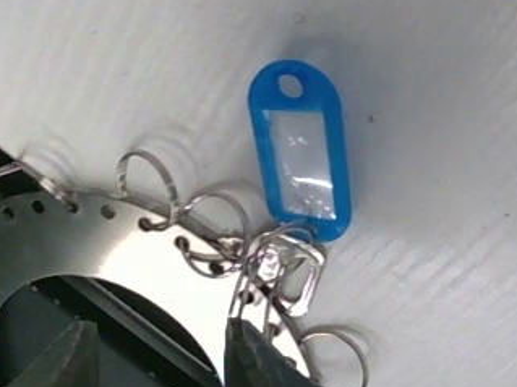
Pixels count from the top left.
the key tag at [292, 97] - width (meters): 0.020
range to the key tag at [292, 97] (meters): 0.158
